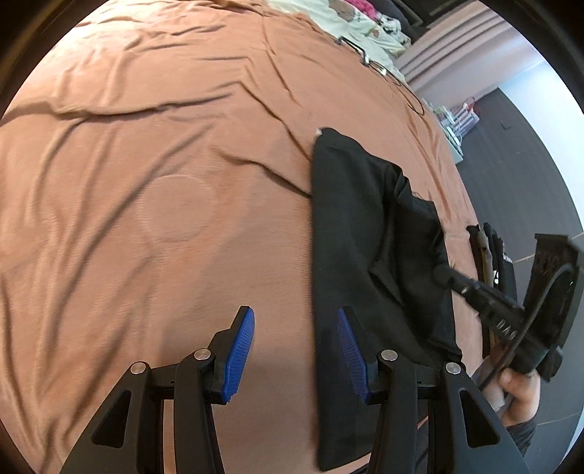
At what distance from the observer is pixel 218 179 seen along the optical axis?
0.150 m

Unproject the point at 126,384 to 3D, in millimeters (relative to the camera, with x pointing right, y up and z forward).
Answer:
(-58, -45, 53)

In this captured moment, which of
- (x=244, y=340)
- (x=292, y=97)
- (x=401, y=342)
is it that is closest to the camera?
(x=244, y=340)

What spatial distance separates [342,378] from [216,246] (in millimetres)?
126

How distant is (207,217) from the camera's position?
0.138m

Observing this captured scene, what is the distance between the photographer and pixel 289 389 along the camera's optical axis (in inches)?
5.10

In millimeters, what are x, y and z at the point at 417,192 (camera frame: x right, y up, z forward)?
(212, 104, 328)

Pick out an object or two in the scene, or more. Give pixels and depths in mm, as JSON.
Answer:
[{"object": "brown bedspread", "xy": [146, 182], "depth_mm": 120}]

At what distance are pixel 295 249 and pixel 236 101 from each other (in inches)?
6.53

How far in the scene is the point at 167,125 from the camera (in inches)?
5.49

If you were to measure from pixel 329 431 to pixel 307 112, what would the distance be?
325 mm

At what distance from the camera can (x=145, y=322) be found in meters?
0.100

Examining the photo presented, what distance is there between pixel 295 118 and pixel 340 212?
127 millimetres

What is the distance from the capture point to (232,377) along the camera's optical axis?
7.2 centimetres

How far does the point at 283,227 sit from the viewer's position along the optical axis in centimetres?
16.7

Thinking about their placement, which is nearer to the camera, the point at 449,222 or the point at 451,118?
the point at 449,222

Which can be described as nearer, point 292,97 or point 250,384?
point 250,384

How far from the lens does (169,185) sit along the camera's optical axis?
0.130 metres
